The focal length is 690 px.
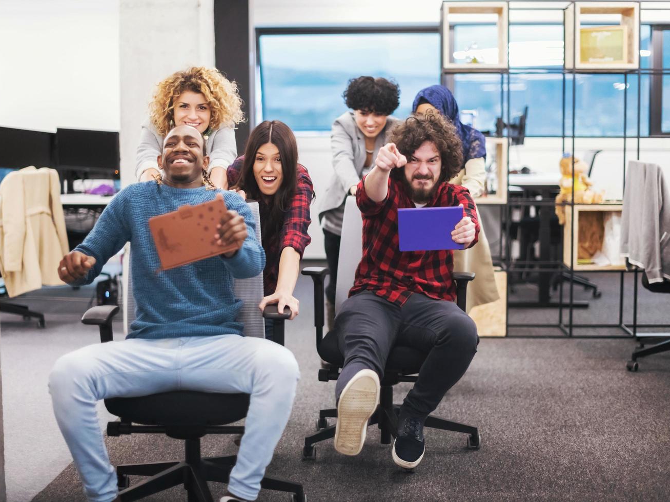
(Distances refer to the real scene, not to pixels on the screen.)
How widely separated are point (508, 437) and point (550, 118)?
14.2 feet

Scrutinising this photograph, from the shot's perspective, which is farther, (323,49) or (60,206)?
(323,49)

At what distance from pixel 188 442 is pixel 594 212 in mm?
3237

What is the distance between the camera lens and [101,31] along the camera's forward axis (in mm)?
6562

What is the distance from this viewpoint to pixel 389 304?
227 centimetres

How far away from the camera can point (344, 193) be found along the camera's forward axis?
10.2 feet

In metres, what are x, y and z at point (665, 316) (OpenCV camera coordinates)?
(2.21, 0.44, 4.67)

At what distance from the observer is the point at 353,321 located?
84.9 inches

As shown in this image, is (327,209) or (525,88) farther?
(525,88)

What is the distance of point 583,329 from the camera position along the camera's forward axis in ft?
14.5

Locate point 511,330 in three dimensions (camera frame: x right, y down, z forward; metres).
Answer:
(1.11, 0.50, 4.35)

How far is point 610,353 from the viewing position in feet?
12.4

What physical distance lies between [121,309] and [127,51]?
1803 millimetres

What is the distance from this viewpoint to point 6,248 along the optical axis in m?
4.01

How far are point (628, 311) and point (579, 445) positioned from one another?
262cm

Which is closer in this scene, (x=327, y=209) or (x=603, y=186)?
(x=327, y=209)

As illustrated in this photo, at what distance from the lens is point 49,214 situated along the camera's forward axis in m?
4.29

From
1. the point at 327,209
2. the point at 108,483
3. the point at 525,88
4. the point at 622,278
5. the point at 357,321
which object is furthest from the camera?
the point at 525,88

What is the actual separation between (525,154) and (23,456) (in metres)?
5.35

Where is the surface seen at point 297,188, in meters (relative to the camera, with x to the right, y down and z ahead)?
(-0.13, -0.21, 2.33)

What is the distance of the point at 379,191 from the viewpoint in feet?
7.37

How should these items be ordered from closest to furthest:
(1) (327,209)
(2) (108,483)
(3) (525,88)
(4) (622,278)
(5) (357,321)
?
1. (2) (108,483)
2. (5) (357,321)
3. (1) (327,209)
4. (4) (622,278)
5. (3) (525,88)

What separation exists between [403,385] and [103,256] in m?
1.79
